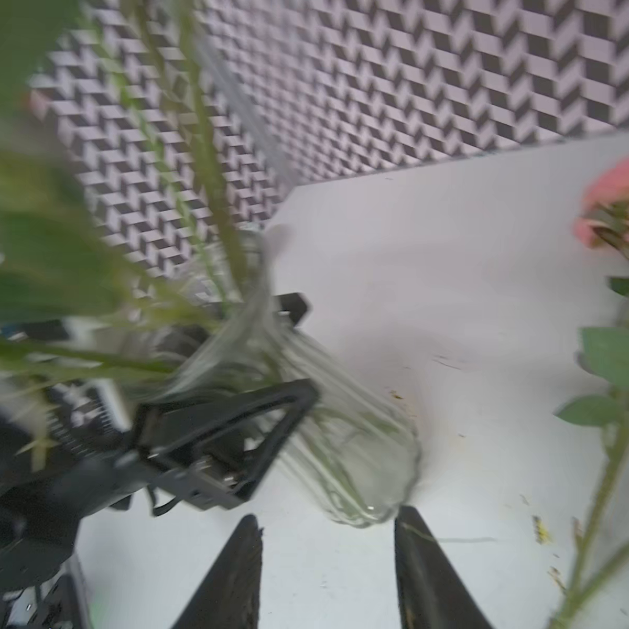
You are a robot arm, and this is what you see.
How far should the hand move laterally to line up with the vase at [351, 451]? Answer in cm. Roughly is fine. That's 3 cm to the right.
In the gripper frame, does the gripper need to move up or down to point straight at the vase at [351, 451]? It's down in the gripper's frame.
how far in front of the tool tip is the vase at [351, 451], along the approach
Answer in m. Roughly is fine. About 0.10 m.
